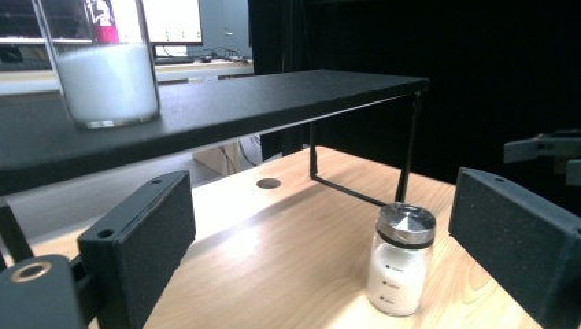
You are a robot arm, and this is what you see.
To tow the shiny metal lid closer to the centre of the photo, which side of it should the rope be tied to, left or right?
left
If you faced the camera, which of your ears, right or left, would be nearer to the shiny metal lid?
left
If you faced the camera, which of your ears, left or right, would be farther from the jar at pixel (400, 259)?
right
